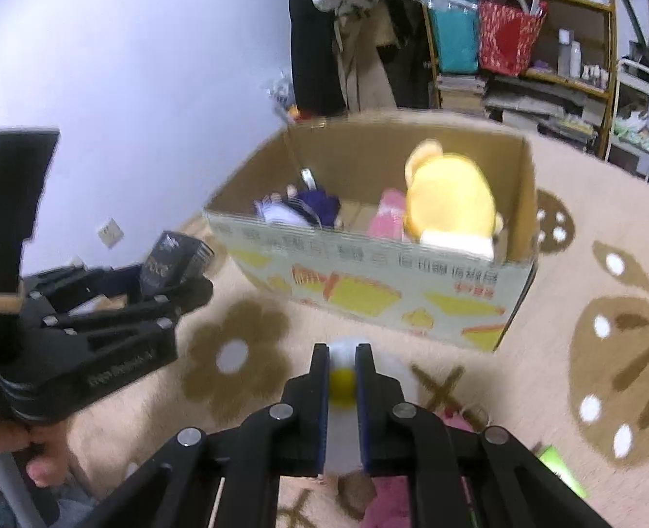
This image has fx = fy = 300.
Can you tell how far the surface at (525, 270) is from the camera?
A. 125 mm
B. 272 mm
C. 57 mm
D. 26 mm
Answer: A
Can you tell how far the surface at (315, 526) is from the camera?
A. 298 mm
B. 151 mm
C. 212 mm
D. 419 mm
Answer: B
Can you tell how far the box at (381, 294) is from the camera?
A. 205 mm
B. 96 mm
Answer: A
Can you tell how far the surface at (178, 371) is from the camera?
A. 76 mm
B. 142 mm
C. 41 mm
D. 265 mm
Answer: D
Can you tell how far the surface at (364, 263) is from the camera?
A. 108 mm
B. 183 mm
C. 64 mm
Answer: B
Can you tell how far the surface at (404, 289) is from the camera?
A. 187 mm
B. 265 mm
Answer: A
